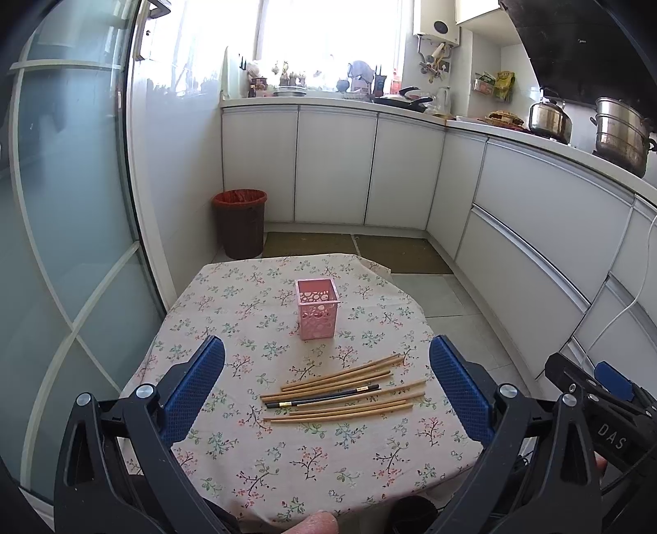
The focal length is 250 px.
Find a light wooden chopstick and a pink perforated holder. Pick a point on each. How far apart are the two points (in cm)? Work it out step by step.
Light wooden chopstick: pixel (402, 406), depth ≈ 37.7 cm
Pink perforated holder: pixel (315, 321), depth ≈ 47.8 cm
Difference in the image plane ≈ 20.3 cm
Depth difference = 47.8 - 37.7 = 10.1 cm
Straight-line distance = sqrt(difference in the image plane^2 + depth difference^2) = sqrt(20.3^2 + 10.1^2) = 22.7 cm
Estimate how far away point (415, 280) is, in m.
1.18
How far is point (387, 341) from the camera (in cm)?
51.1
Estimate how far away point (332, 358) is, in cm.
46.8
